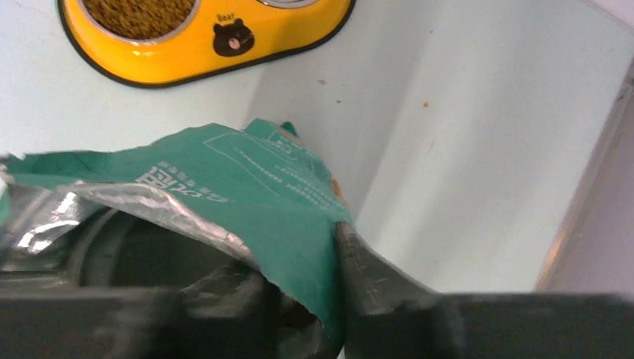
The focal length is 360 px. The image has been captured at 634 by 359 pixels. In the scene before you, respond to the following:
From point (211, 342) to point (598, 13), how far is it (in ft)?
2.42

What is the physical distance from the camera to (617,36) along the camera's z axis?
1.845 ft

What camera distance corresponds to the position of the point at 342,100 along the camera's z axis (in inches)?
19.32

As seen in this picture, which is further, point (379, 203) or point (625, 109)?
point (625, 109)

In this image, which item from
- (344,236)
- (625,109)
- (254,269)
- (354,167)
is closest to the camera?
(254,269)

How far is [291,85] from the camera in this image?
0.48 meters

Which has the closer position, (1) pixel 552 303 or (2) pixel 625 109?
(1) pixel 552 303

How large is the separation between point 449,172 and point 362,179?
0.429 ft

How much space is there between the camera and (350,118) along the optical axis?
0.49 meters

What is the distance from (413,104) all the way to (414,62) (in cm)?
5.9

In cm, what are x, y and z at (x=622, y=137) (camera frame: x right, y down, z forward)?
(50.6, -7.0, 59.3)

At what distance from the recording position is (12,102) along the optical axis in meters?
0.42

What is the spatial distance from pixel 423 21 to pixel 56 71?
0.49m

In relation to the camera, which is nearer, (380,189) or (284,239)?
(284,239)

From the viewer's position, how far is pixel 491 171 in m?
0.53

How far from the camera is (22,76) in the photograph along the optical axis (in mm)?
423

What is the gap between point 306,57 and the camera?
48.2 cm

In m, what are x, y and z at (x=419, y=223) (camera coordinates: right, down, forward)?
(0.146, 0.063, 0.510)

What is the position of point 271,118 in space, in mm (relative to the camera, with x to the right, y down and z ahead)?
(-61, -81, 474)

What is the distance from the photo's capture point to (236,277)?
3.34 inches

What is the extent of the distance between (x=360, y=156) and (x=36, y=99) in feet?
1.36

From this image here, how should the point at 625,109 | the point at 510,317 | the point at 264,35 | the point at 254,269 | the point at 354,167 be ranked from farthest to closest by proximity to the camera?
1. the point at 625,109
2. the point at 354,167
3. the point at 264,35
4. the point at 254,269
5. the point at 510,317

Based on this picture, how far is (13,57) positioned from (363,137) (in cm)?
44.4
